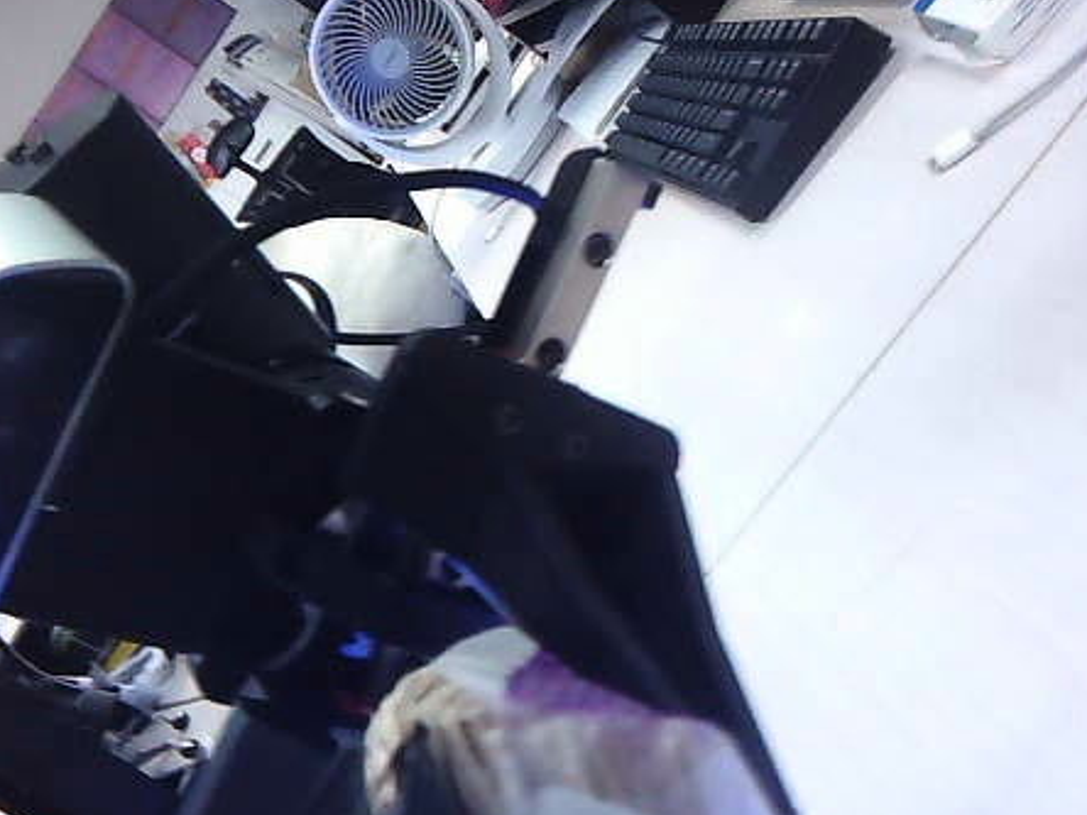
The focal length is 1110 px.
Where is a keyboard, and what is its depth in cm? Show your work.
Location: (738, 104)
Edges: (698, 190), (789, 19)
Size in pixels = sqrt((789 - 698)**2 + (190 - 19)**2) = 194 px
True size ~ 12.7 cm
Depth = focal length * true size / size in pixels = 1110 * 12.7 / 194 = 72.7 cm
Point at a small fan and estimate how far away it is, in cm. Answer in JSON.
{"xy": [412, 62], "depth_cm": 137.8}
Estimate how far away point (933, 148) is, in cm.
57.7
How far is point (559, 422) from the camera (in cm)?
18.5
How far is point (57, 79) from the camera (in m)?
5.47
